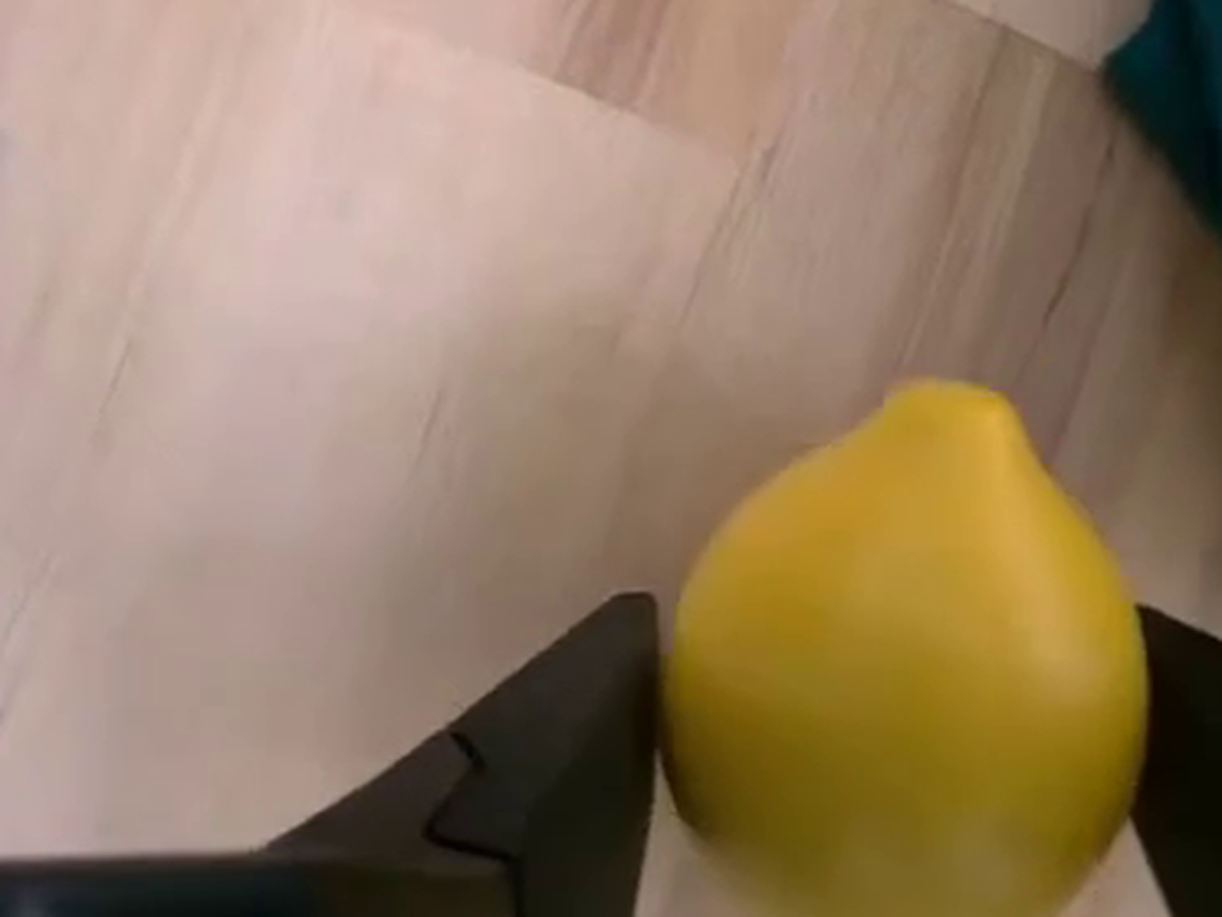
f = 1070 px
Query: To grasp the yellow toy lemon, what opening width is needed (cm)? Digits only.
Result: 4
